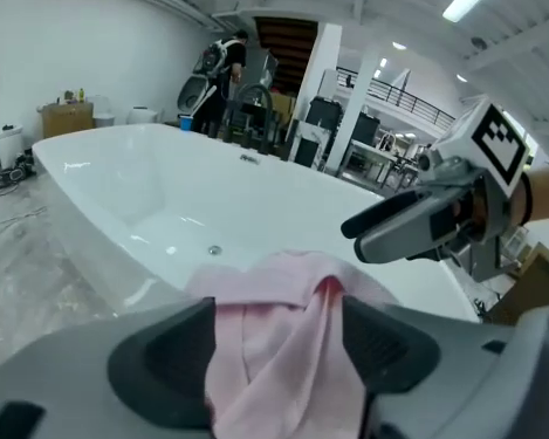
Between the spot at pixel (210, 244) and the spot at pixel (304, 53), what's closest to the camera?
The spot at pixel (210, 244)
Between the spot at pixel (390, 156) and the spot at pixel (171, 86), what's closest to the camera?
The spot at pixel (390, 156)
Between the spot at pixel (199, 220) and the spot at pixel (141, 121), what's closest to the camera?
The spot at pixel (199, 220)
